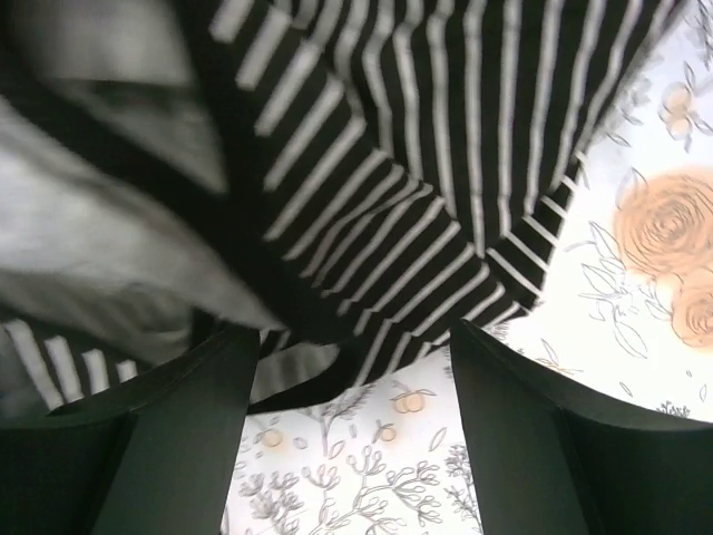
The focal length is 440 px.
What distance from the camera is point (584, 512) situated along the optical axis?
0.064m

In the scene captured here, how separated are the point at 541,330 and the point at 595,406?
116 millimetres

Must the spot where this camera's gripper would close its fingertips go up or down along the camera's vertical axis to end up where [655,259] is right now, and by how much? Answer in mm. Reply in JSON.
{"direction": "up", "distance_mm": 25}

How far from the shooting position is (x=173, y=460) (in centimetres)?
8.1

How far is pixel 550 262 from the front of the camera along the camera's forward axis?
178 millimetres

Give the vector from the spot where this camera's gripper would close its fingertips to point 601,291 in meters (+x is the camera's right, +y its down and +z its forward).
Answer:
(0.102, -0.011, 0.030)

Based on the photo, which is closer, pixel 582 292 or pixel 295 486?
pixel 582 292

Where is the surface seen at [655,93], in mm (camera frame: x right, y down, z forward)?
(111, -67, 161)

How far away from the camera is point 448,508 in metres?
0.208

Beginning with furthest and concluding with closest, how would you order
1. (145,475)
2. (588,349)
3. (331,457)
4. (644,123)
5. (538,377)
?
(331,457), (588,349), (644,123), (538,377), (145,475)

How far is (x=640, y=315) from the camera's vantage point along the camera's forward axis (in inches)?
7.09

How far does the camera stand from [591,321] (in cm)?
18.2

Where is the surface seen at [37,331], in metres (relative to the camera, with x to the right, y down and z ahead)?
(-0.101, 0.019, 0.137)

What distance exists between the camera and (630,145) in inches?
6.53

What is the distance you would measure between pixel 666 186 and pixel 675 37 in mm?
53

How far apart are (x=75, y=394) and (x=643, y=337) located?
0.717ft

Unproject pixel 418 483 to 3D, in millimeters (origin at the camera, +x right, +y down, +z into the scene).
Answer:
(29, 100, 206)

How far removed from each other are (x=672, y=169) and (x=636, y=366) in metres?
0.082

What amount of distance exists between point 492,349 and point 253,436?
0.141 meters

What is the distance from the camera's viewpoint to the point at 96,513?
6.2 cm

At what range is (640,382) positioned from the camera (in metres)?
0.187

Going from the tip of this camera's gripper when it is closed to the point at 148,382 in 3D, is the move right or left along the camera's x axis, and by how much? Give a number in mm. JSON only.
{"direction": "left", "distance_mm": 41}

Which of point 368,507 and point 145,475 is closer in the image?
point 145,475

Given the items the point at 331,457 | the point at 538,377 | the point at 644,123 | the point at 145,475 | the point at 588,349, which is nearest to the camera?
the point at 145,475

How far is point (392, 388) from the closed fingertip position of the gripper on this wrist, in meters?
0.060

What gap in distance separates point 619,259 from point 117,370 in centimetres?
19.3

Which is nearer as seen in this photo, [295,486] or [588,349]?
[588,349]
